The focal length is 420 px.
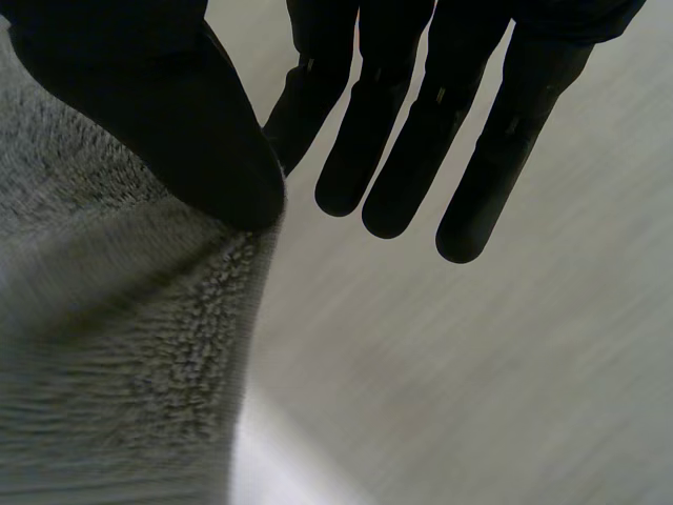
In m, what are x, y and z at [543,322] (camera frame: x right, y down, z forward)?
(0.251, 0.087, 0.492)

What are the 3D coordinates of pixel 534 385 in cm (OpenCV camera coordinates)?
(24.1, 16.3, 49.2)

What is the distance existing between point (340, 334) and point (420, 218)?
180 mm

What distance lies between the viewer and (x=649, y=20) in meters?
0.478

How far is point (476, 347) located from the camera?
0.505 metres

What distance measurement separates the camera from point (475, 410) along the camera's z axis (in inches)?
19.83

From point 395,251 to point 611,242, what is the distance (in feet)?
0.822

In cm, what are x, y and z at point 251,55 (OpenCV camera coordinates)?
(-11.2, -26.8, 56.9)

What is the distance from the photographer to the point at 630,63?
1.576ft

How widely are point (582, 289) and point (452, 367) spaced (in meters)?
0.178

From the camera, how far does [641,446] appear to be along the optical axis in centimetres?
46.9

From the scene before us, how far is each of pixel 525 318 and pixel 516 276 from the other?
0.168 feet

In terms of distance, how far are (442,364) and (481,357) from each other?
48mm

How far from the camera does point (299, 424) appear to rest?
1.786 feet

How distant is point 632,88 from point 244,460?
0.620m

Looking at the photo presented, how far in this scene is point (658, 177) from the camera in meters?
0.473

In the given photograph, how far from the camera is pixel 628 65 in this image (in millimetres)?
481

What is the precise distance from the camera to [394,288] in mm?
525
